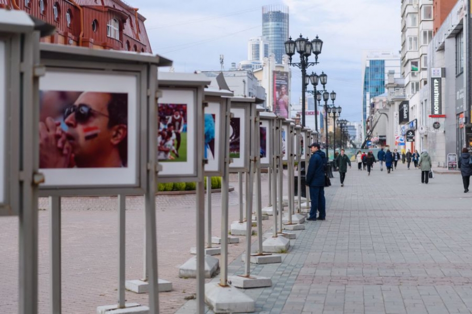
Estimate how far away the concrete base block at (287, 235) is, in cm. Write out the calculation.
Endpoints: (277, 234), (296, 235)
Physical span ≈ 34.9 cm
Span in pixels = √((296 − 277)² + (235 − 234)²) = 19 px
Focal length ≈ 730 px
Depth = focal length × physical span / span in pixels = 730 × 34.9 / 19 = 1340.9 cm
